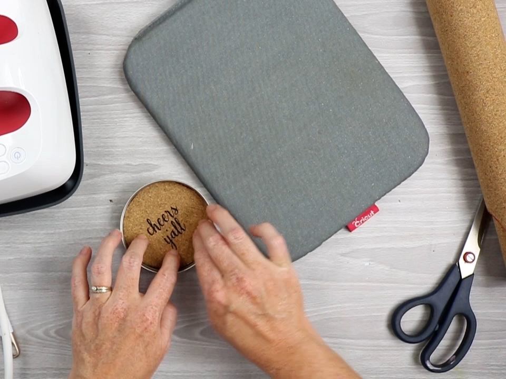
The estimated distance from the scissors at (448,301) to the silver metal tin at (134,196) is 33.3 centimetres.
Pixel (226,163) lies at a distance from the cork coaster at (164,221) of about 8.4 centimetres.
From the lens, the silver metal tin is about 69.0 centimetres away.
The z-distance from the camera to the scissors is 70.6 centimetres.
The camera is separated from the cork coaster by 68.7 centimetres.
